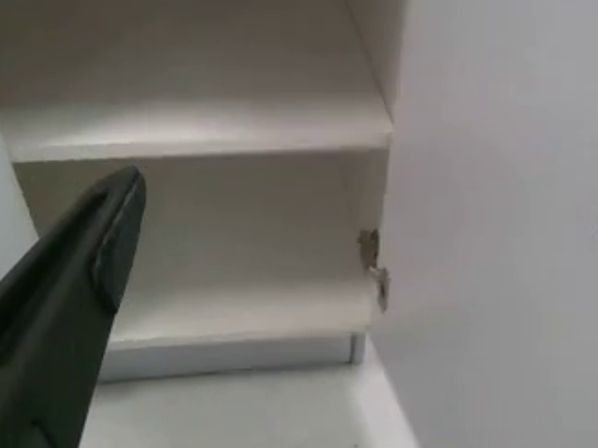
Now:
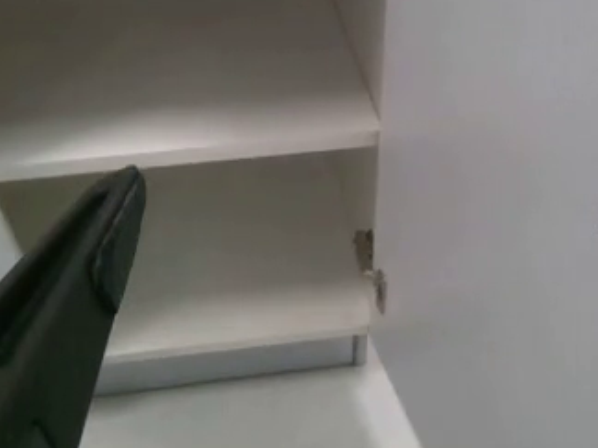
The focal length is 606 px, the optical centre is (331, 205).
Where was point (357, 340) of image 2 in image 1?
[355, 338]
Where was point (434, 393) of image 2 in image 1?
[433, 388]
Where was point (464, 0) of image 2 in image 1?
[484, 7]
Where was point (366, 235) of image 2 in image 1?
[371, 234]
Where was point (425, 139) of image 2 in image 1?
[438, 139]
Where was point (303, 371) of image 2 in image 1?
[301, 368]
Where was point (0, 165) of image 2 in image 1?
[24, 146]
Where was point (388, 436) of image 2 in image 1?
[382, 434]
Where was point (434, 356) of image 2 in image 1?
[435, 352]
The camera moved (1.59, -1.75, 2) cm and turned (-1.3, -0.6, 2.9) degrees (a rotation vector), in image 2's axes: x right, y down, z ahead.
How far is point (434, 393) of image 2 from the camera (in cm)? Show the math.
In image 1: (433, 388)
Lens distortion: small
Corrected for the turn = (433, 388) rotated by (1.3, 0.6, -2.9) degrees = (448, 368)
Parallax in y = 368 − 393 = -25 px
Pixels from centre = 368 − 205 = 163 px
Depth = (focal length × move down − pixels from centre × move ahead) ÷ parallax = (606 × (-1.75) − 163 × 2) ÷ (-25) = (-1060.5 − 326) ÷ (-25) = -1386.5 ÷ (-25) = 55.5 cm
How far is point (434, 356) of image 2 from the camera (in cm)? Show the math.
In image 1: (435, 352)
Lens distortion: small
Corrected for the turn = (435, 352) rotated by (1.3, 0.6, -2.9) degrees = (448, 332)
Parallax in y = 332 − 356 = -24 px
Pixels from centre = 332 − 205 = 127 px
Depth = (focal length × move down − pixels from centre × move ahead) ÷ parallax = (606 × (-1.75) − 127 × 2) ÷ (-24) = (-1060.5 − 254) ÷ (-24) = -1314.5 ÷ (-24) = 54.8 cm
